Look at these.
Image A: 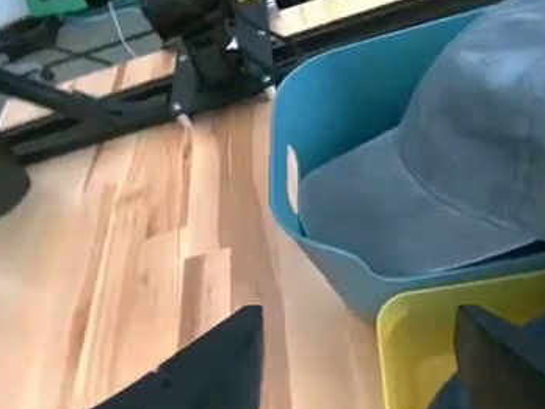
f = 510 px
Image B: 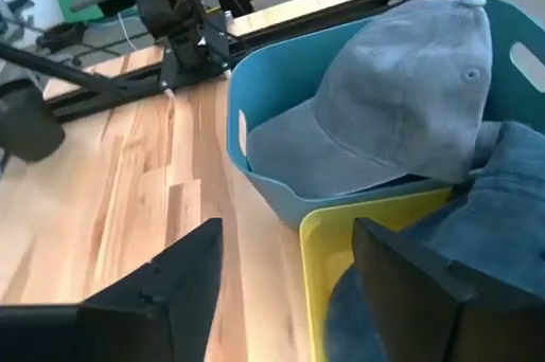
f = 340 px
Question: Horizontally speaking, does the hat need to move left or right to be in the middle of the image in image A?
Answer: left

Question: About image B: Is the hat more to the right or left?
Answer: right

